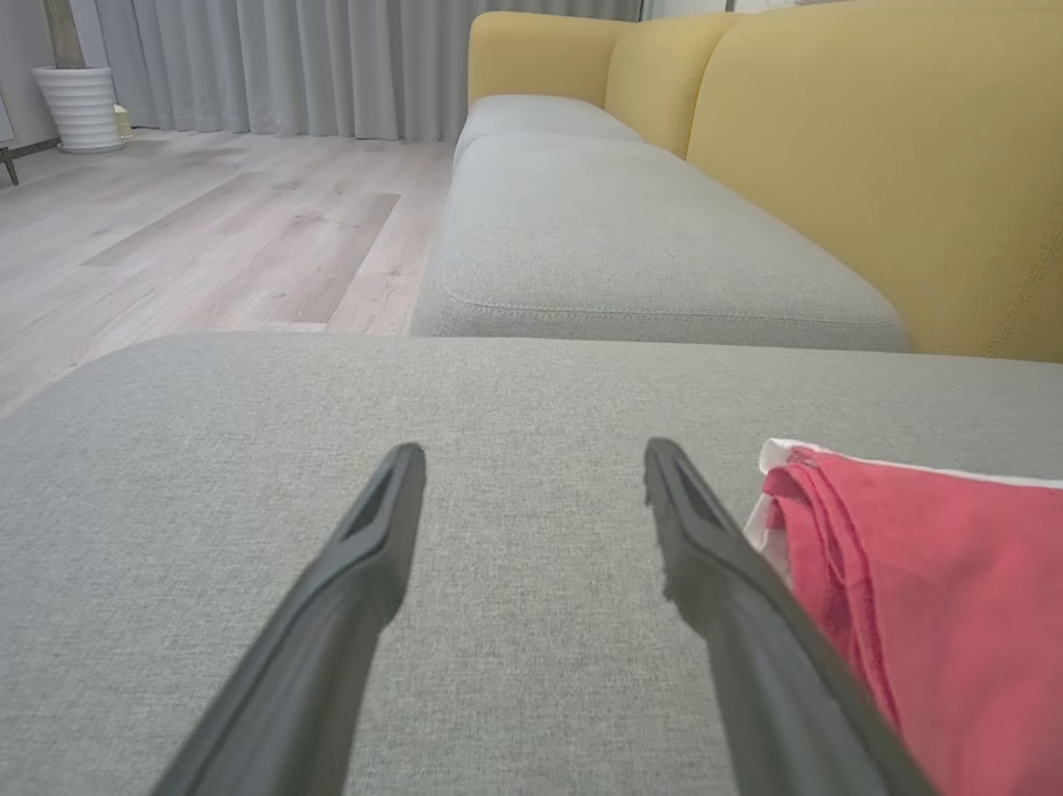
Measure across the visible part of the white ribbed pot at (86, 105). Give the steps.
Actual span ≈ 29.4 cm
Edge pixels: (52, 117), (114, 97)
Apparent span = sqrt((114 - 52)^2 + (117 - 97)^2) = 65 px
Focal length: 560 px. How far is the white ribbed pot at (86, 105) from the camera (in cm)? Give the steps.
Distance from the camera = focal length * actual span / apparent span = 560 * 29.4 / 65 = 253.3 cm
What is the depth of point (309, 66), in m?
3.179
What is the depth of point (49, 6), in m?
2.373
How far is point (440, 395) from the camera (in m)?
0.338
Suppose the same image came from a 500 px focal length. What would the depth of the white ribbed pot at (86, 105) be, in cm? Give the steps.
Distance from the camera = focal length * actual span / apparent span = 500 * 29.4 / 65 = 226.2 cm
